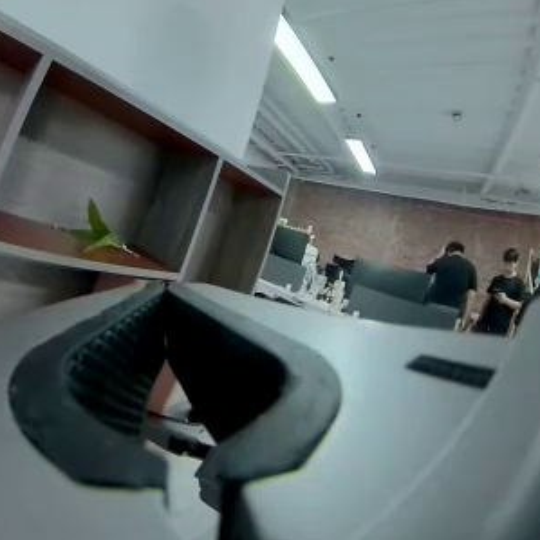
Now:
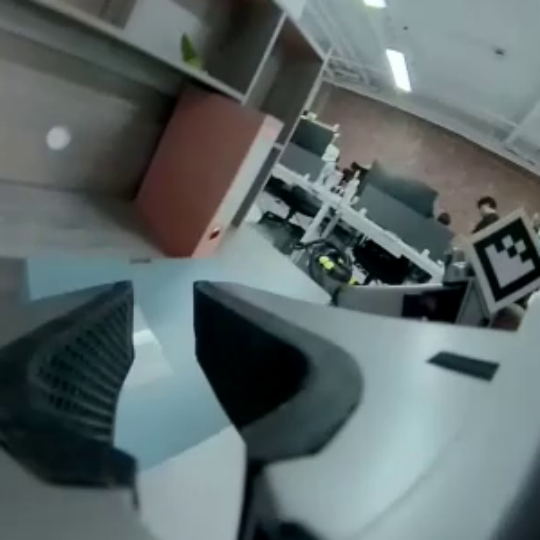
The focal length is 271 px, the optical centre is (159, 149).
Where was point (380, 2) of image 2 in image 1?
[330, 98]
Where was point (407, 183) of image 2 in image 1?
[395, 273]
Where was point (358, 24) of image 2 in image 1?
[313, 119]
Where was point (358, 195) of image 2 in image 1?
[347, 298]
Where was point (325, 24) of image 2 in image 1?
[280, 124]
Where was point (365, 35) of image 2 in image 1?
[322, 128]
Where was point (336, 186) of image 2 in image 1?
[322, 292]
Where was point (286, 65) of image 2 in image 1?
[236, 204]
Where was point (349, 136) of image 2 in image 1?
[325, 228]
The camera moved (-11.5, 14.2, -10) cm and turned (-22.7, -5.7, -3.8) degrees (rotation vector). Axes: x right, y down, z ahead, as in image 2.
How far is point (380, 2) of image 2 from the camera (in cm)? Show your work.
Match in image 1: (330, 98)
Lens distortion: too large to triangulate
Estimated depth ≈ 176.9 cm
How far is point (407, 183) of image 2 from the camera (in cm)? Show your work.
Match in image 1: (395, 273)
Lens distortion: too large to triangulate
Estimated depth ≈ 175.5 cm
